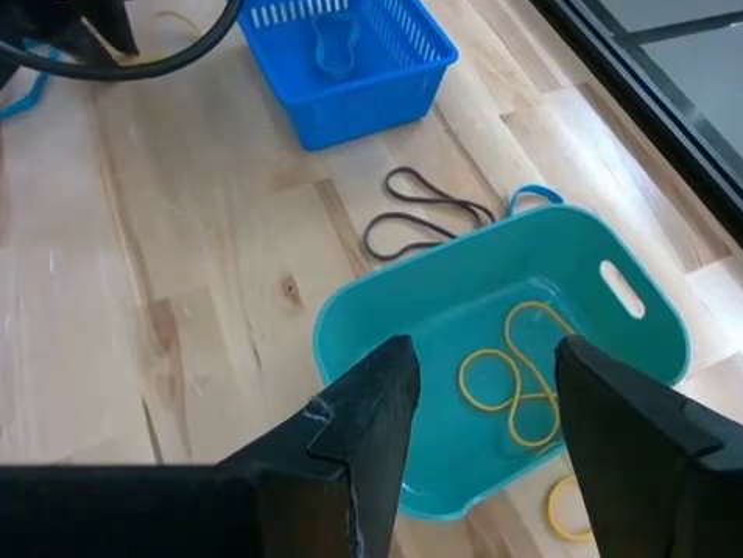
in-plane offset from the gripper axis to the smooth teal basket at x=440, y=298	1.4 cm to the left and 4.9 cm down
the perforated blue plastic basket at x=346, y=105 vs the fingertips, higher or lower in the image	higher
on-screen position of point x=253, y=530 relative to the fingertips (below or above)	below
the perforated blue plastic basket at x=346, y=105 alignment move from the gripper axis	6.9 cm to the left and 4.5 cm up
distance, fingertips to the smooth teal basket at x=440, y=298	15.6 cm
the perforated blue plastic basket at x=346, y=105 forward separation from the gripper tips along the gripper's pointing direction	21.9 cm
